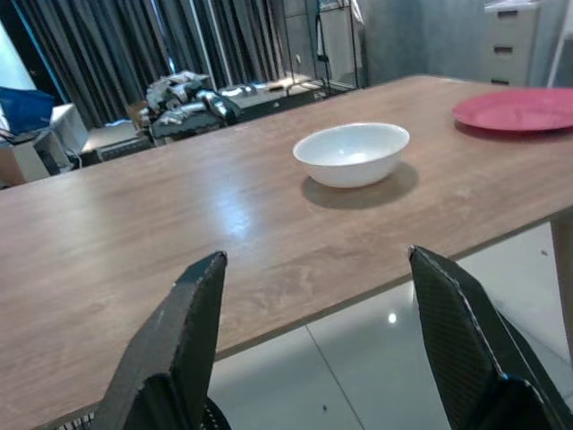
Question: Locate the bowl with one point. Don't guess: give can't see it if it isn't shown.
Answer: 351,153

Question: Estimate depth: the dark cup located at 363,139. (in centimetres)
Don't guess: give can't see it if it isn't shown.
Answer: can't see it

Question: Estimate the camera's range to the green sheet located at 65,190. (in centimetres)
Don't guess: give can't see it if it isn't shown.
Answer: can't see it

